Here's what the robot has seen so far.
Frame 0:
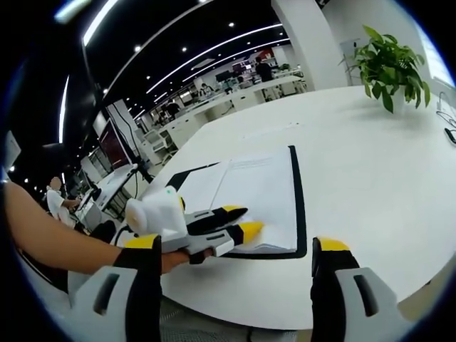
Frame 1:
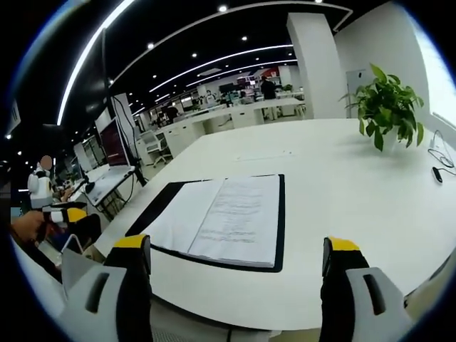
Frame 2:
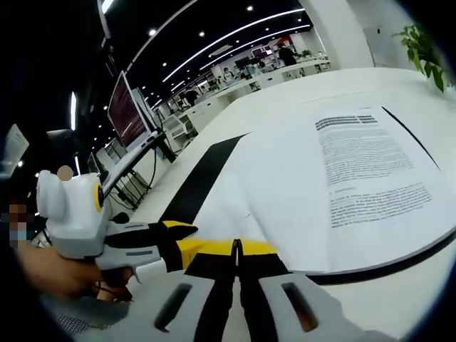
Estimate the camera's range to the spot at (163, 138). approx. 54.7cm
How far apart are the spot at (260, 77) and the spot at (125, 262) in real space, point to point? approx. 247.6cm
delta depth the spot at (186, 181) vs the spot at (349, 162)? approx. 20.1cm
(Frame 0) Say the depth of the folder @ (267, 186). approx. 31.4cm
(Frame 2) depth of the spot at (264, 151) approx. 26.8cm
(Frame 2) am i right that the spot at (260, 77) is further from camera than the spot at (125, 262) yes
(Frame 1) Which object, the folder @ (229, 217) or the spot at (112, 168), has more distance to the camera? the spot at (112, 168)
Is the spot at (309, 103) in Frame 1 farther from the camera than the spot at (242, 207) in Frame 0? yes
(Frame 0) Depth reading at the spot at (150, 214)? approx. 14.1cm
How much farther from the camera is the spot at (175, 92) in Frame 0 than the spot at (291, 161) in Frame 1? 475.4cm
